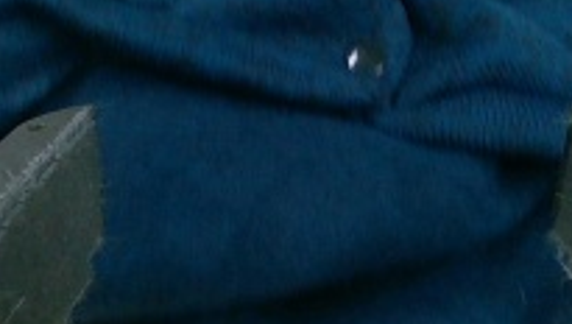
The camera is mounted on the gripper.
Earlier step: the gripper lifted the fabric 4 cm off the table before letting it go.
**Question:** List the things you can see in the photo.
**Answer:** I can see a blue fabric item with a small shiny button-like piece on it, and greyish, worn-looking gripper fingers at the left and right edges.

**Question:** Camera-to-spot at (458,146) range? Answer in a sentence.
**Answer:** I'd estimate 163 millimeters.

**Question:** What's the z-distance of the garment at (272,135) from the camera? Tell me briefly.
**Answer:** 156 millimeters or so.

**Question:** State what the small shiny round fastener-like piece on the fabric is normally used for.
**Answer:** A piece like that is normally used to fasten or decorate clothing.

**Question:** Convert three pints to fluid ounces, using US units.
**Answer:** Three US pints equal 48 US fluid ounces.

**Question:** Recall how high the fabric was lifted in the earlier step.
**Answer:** 4 cm

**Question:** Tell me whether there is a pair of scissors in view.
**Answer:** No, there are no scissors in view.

